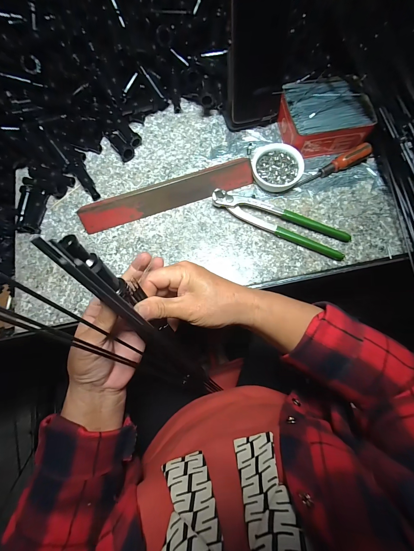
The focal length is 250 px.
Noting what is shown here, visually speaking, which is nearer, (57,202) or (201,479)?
(201,479)

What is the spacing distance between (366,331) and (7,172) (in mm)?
559

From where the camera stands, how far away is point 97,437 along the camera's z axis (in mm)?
248

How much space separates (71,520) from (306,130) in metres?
0.543

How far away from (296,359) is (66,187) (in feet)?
1.338

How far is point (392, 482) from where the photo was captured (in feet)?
0.593

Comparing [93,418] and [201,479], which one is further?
[93,418]

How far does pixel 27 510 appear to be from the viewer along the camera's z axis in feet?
0.798

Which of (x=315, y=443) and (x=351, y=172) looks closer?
(x=315, y=443)

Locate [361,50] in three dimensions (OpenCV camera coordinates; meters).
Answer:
(0.217, -0.317, 0.349)

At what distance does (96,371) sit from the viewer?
0.776 ft

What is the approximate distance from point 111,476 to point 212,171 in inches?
15.75

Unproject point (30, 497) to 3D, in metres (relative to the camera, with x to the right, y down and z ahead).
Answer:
(-0.176, 0.221, 0.248)

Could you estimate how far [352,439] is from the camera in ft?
0.787

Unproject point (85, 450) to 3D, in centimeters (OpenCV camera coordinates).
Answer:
(-12.0, 17.2, 24.5)

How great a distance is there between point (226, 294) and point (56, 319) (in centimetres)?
24.4

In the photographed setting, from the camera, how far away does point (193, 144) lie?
0.409 meters

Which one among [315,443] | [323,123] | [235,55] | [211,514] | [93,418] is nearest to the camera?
[211,514]

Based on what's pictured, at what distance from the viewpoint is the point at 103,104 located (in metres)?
0.407

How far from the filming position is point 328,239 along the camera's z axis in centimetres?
35.8

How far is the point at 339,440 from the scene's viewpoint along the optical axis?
221mm

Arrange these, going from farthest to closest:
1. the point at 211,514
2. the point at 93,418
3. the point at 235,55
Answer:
the point at 235,55
the point at 93,418
the point at 211,514

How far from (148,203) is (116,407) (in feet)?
0.873
